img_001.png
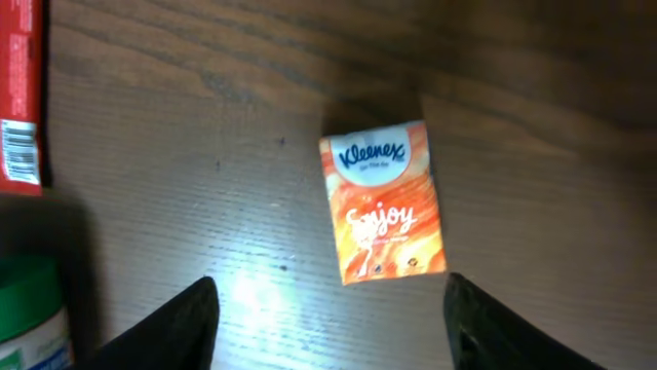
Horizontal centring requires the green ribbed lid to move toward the right.
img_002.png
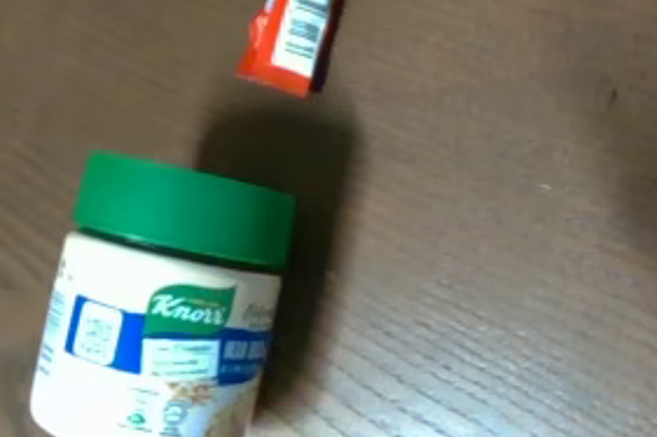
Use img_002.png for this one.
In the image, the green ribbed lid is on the left.
